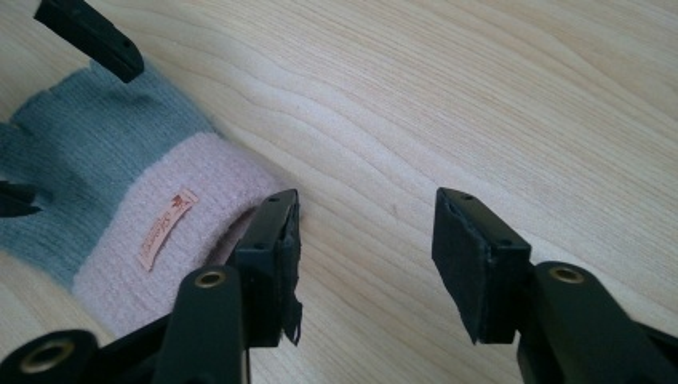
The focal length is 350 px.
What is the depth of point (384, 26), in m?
0.20
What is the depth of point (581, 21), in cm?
19.1
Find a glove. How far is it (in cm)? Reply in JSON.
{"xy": [88, 132], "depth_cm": 17.2}
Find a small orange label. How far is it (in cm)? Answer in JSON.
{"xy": [184, 200], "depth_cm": 13.3}
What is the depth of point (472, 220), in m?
0.08
